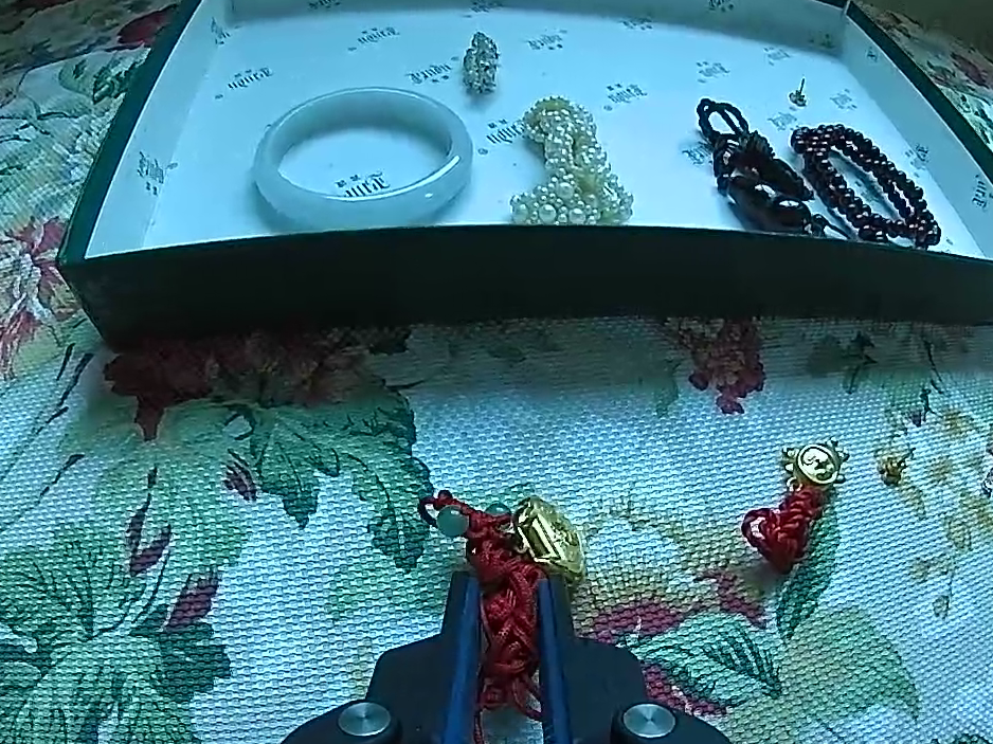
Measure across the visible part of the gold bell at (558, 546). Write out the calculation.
True size ≈ 1.9 cm
Endpoints: (515, 510), (583, 567)
Size in pixels = √((583 - 515)² + (567 - 510)²) = 89 px
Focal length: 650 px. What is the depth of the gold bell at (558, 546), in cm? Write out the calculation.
Depth = focal length · true size / size in pixels = 650 · 1.9 / 89 = 13.9 cm
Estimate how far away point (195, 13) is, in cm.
19.9
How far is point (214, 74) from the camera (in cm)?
21.5
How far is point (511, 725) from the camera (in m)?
0.12
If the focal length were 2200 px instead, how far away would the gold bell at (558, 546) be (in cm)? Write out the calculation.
Depth = focal length · true size / size in pixels = 2200 · 1.9 / 89 = 47.0 cm
